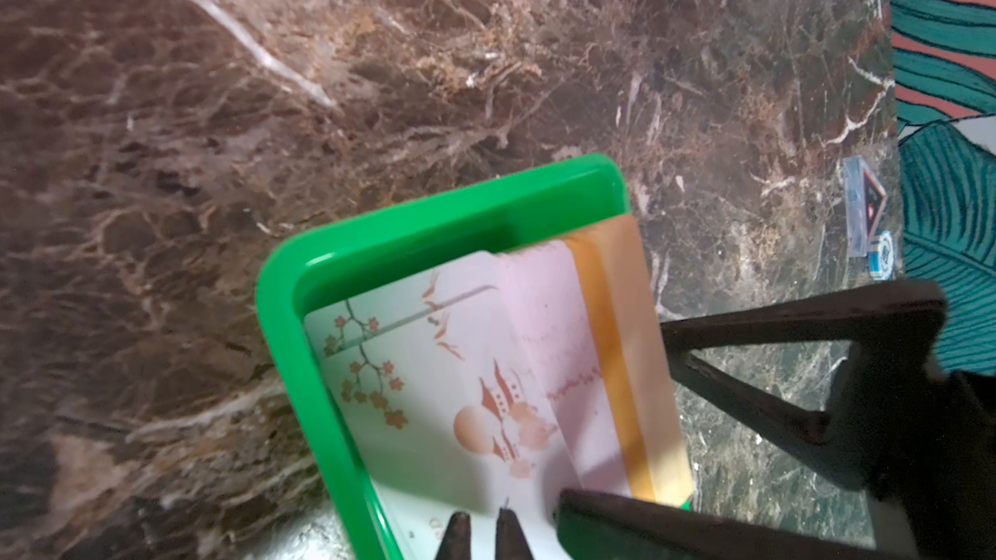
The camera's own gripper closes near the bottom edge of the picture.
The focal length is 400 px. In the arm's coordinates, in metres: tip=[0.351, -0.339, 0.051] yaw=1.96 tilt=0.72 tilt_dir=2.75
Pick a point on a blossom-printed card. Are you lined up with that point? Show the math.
Blossom-printed card: at (438, 390)
Where the gripper would land if lowered vertically: (416, 483)
Gap right in the image ≈ -0.008 m (as if seen from straight overhead; perspective puts the point's pixel right of the landing spot)
Gap up in the image ≈ 0.033 m
Image right, in the arm's axes = (cos(yaw), sin(yaw)) = (cos(1.96), sin(1.96)) = (-0.379, 0.925)
Image up, in the arm's axes = (-sin(yaw), cos(yaw)) = (-0.925, -0.379)
Move = gap right × image right + gap up × image up = -0.008 × (-0.379, 0.925) + 0.033 × (-0.925, -0.379) = (-0.027, -0.020) m
Target = tip + move = (0.351, -0.339) + (-0.027, -0.020) = (0.324, -0.359) m
Distance to move = √((-0.027)² + (-0.020)²) = 0.034 m
Lined up (within 0.02 m)? 0.034 ≥ 0.02, so no
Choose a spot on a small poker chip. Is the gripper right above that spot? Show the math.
Small poker chip: at (881, 255)
Where the gripper would land if lowered vertically: (416, 483)
Gap right in the image ≈ 0.413 m
Gap up in the image ≈ 0.095 m
Image right, in the arm's axes = (cos(yaw), sin(yaw)) = (cos(1.96), sin(1.96)) = (-0.379, 0.925)
Image up, in the arm's axes = (-sin(yaw), cos(yaw)) = (-0.925, -0.379)
Move = gap right × image right + gap up × image up = 0.413 × (-0.379, 0.925) + 0.095 × (-0.925, -0.379) = (-0.244, 0.346) m
Target = tip + move = (0.351, -0.339) + (-0.244, 0.346) = (0.107, 0.007) m
Distance to move = √((-0.244)² + 0.346²) = 0.423 m
Lined up (within 0.02 m)? 0.423 ≥ 0.02, so no
